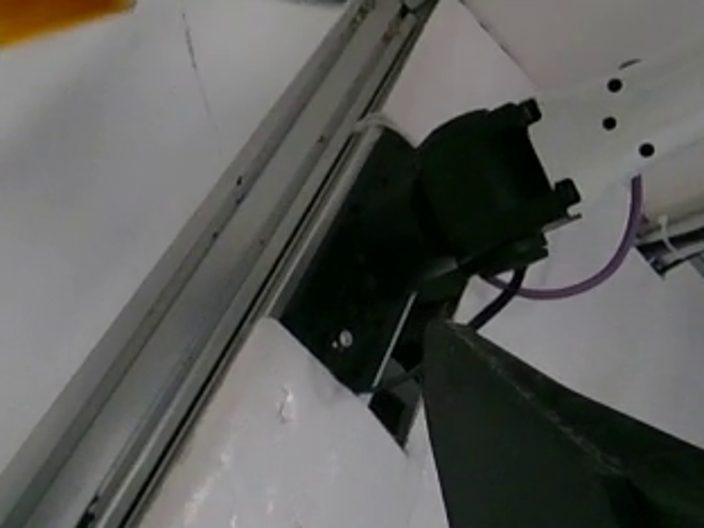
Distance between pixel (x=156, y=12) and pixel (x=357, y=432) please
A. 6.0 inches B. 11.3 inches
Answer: B.
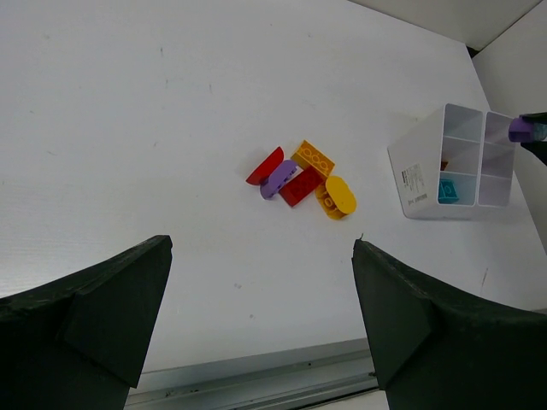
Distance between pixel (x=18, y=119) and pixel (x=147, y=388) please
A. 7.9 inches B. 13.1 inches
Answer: B.
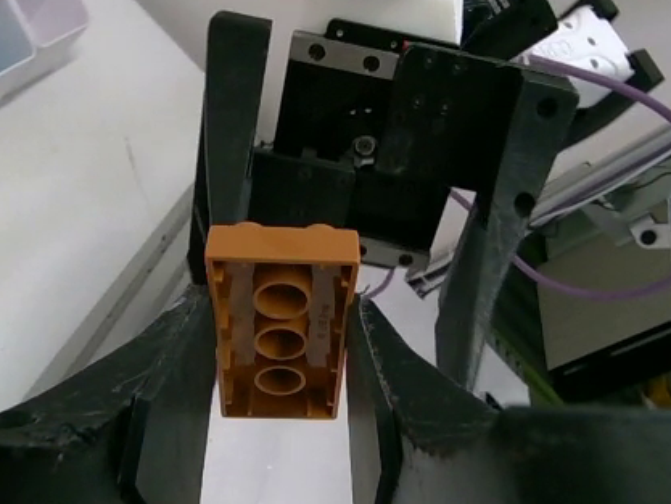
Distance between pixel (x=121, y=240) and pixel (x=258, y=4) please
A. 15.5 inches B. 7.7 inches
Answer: A.
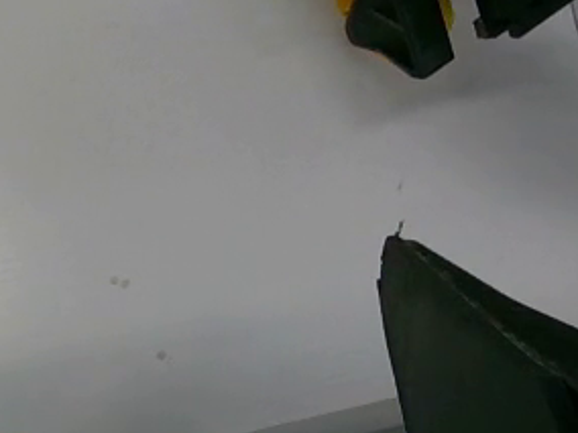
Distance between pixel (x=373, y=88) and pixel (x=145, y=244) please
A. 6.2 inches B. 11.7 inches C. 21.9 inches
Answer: A.
